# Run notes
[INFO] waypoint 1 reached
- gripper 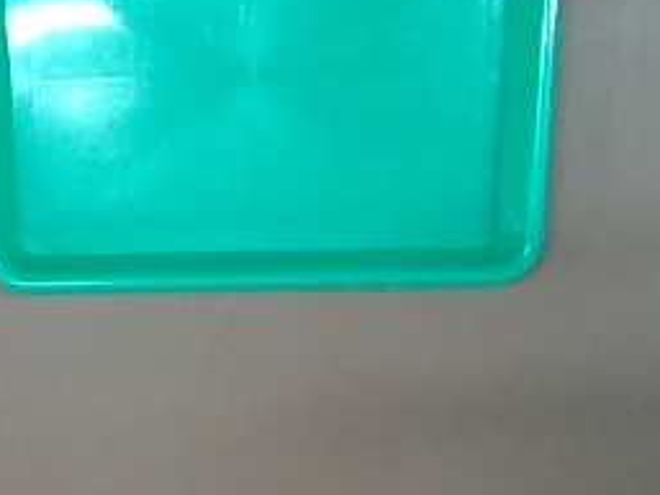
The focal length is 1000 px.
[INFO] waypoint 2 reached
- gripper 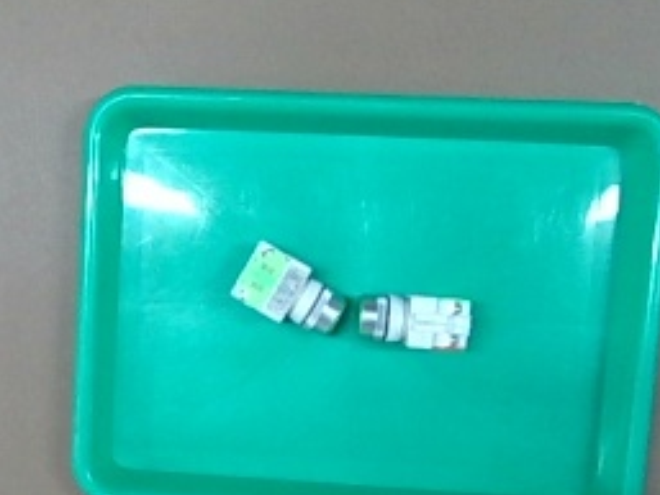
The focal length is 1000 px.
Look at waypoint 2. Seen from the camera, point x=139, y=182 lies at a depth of 60.8 cm.
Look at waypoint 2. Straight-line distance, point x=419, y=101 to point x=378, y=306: 11.9 cm.
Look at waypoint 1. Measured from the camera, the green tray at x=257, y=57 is 61.0 cm away.
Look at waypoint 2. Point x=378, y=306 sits 58.8 cm from the camera.
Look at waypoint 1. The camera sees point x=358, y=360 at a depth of 64.3 cm.
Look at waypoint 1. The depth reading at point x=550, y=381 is 65.9 cm.
